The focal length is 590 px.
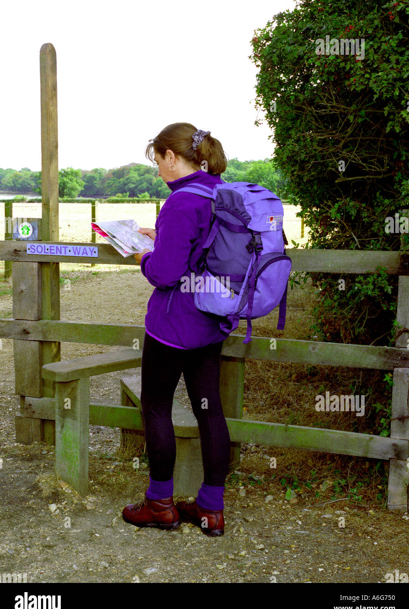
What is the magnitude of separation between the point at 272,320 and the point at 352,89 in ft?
13.8

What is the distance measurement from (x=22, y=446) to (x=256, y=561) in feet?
6.66

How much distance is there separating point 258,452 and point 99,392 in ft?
6.26

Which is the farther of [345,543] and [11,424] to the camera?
[11,424]

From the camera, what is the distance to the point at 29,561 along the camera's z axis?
2.75 m

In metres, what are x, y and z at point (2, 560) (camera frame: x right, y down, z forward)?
(-0.94, 1.19, 2.74)

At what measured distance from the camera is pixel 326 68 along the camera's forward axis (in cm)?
338

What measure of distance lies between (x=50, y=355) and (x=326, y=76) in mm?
2525

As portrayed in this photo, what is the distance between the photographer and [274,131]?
4403mm

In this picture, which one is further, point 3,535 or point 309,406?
point 309,406

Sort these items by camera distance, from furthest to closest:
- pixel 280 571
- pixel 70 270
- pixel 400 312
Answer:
1. pixel 70 270
2. pixel 400 312
3. pixel 280 571

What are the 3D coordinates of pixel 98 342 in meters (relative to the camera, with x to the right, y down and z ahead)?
(-0.67, 0.25, 3.78)

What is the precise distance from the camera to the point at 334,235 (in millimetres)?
3948

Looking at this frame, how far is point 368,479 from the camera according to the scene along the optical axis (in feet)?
11.7

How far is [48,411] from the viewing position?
404 cm

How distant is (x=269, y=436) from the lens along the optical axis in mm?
3401

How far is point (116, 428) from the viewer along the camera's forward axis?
477cm

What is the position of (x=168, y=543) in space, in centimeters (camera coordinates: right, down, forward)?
(-18, 120, 297)

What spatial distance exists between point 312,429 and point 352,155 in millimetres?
1638

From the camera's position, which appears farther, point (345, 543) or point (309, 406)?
point (309, 406)

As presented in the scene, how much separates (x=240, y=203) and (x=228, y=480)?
1.89 m

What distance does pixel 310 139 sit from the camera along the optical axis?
12.3 ft

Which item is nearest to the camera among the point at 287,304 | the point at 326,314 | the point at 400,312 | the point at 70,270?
the point at 400,312
